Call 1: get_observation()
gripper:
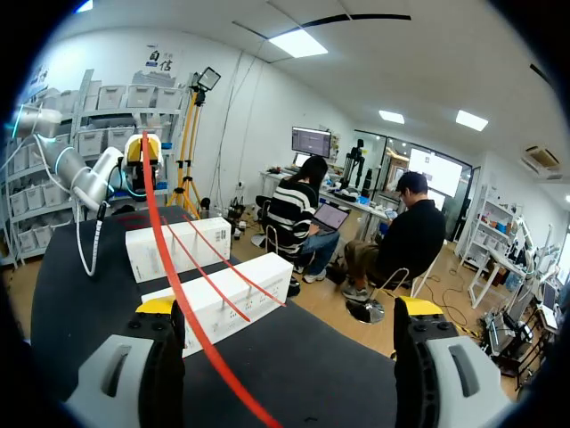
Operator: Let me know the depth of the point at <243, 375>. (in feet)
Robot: roughly 0.7 feet
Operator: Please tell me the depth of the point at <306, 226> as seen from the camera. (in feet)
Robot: roughly 3.7 feet
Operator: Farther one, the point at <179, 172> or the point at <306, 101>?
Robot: the point at <306, 101>
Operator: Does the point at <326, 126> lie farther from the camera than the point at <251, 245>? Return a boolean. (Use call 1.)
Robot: true
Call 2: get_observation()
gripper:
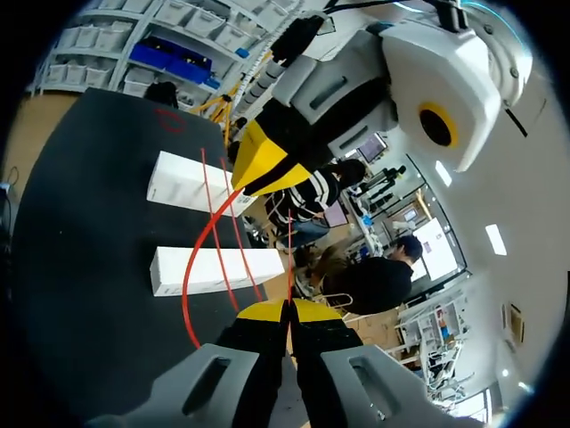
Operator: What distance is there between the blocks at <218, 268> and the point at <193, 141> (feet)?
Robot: roughly 1.7 feet
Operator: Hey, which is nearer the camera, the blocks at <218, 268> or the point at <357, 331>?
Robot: the blocks at <218, 268>
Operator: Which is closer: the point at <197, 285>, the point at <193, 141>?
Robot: the point at <197, 285>
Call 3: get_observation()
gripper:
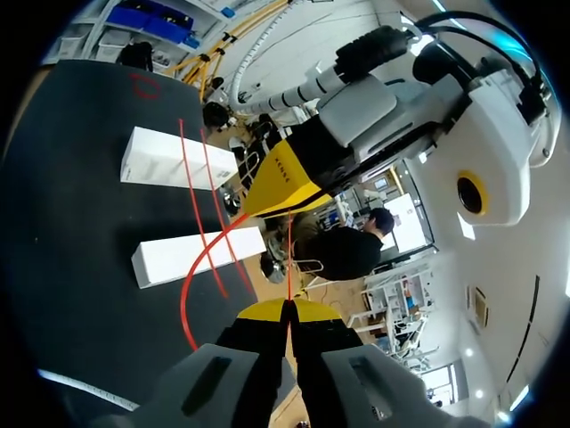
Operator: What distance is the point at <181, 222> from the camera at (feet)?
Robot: roughly 1.3 feet
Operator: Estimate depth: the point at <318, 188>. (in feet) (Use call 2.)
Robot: roughly 3.8 feet
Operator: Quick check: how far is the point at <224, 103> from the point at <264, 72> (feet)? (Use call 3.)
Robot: roughly 3.1 feet
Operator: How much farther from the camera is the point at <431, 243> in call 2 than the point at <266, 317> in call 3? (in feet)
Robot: 4.9 feet
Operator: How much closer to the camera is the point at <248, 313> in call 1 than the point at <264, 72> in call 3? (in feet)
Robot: 5.9 feet
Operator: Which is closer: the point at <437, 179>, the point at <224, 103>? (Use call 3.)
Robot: the point at <224, 103>
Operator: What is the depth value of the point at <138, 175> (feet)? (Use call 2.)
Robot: roughly 1.2 feet
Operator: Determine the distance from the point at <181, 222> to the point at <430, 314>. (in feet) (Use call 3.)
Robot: roughly 17.2 feet
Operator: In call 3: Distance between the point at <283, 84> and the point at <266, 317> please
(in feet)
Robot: roughly 10.7 feet
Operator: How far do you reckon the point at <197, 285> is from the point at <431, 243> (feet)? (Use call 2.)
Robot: roughly 7.0 feet
